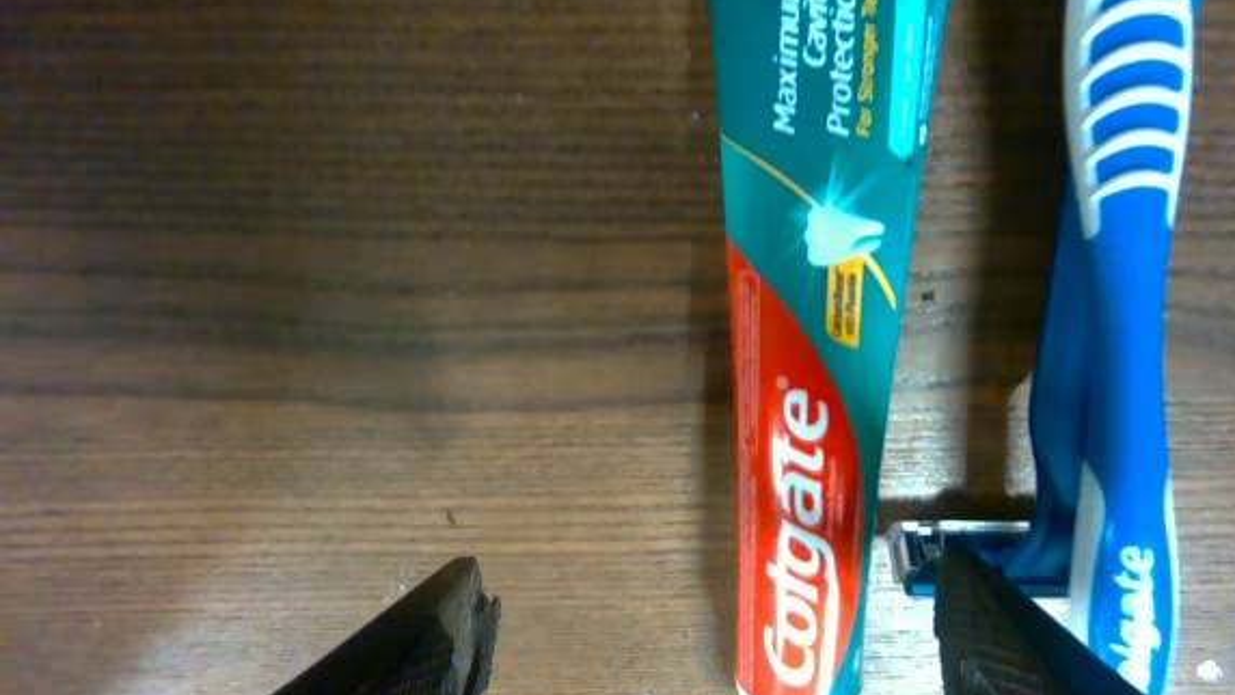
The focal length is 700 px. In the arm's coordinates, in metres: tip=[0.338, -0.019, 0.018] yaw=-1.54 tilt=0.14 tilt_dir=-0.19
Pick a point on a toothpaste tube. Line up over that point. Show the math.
Toothpaste tube: pixel (828, 18)
Spot straight below the gripper: (679, 496)
Gap right in the image ≈ 0.017 m
Gap up in the image ≈ 0.075 m
Image right, in the arm's axes = (cos(yaw), sin(yaw)) = (cos(-1.54), sin(-1.54)) = (0.031, -1.000)
Image up, in the arm's axes = (-sin(yaw), cos(yaw)) = (1.000, 0.031)
Move = gap right × image right + gap up × image up = 0.017 × (0.031, -1.000) + 0.075 × (1.000, 0.031) = (0.076, -0.015) m
Target = tip + move = (0.338, -0.019) + (0.076, -0.015) = (0.414, -0.034) m
Distance to move = √(0.076² + (-0.015)²) = 0.077 m
Lined up before moving (within 0.02 m)? 0.077 ≥ 0.02, so no
